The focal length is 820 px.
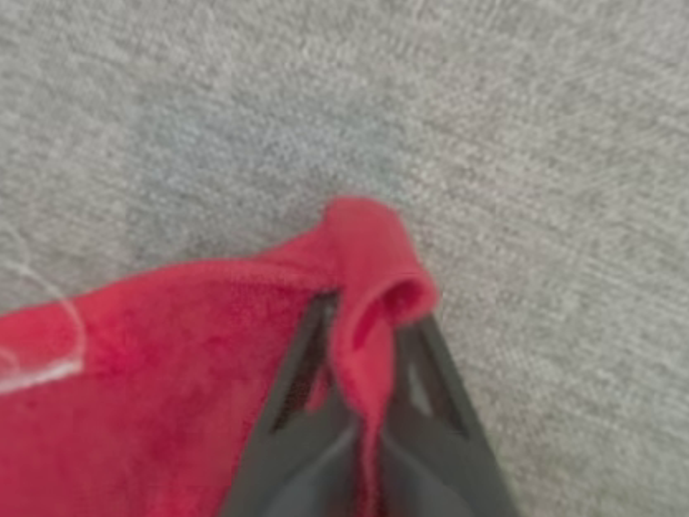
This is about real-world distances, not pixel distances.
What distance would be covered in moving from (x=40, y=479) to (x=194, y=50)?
5.5 centimetres

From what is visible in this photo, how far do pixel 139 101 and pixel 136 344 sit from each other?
30 millimetres

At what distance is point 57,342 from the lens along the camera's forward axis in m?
0.097

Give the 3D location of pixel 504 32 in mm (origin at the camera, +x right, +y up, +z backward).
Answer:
(21, 29, -103)

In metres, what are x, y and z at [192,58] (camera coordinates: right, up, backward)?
(-0.019, 0.025, -0.100)

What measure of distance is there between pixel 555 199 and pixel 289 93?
36 mm

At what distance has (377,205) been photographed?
0.328ft

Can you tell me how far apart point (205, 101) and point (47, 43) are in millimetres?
21

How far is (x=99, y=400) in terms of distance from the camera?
0.097 m

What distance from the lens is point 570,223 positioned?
104mm

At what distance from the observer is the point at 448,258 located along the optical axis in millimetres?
102

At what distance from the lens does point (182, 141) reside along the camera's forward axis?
10.0 centimetres

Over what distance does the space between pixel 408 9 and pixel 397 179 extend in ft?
0.071

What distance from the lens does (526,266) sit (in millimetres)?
103

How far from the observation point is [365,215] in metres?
0.098

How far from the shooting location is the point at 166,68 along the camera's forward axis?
10.0cm

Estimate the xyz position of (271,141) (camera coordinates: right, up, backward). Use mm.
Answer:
(-9, 15, -101)
